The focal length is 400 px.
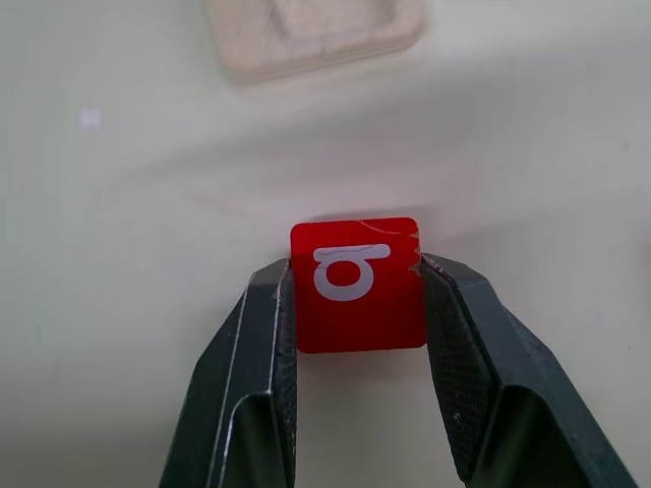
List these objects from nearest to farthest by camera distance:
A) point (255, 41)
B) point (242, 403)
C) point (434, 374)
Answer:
point (242, 403)
point (434, 374)
point (255, 41)

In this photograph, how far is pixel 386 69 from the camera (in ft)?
0.38

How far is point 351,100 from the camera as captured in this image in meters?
0.11

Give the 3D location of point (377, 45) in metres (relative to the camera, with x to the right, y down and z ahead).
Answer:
(0.016, -0.057, 0.114)

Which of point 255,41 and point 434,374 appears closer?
point 434,374

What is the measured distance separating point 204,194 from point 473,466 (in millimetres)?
89

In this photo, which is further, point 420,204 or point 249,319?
point 420,204

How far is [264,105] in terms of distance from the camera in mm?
113

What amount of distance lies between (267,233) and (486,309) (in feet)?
0.21

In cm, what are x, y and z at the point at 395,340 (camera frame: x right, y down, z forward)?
(1.8, 2.3, 9.7)

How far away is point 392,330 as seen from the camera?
0.10m

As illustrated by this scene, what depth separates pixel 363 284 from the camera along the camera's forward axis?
0.314ft

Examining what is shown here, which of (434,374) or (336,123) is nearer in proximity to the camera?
(434,374)

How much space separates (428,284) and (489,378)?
3.0cm

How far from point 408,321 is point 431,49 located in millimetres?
79

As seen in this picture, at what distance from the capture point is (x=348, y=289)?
0.315 ft

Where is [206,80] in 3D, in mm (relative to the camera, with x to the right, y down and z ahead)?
(-32, -46, 112)

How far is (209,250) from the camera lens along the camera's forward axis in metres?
0.11

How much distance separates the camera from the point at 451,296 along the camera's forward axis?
74mm

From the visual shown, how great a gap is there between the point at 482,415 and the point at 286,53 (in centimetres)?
10.1

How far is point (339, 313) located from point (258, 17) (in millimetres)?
83

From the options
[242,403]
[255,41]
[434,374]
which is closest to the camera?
[242,403]

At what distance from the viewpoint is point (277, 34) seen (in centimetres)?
11.1
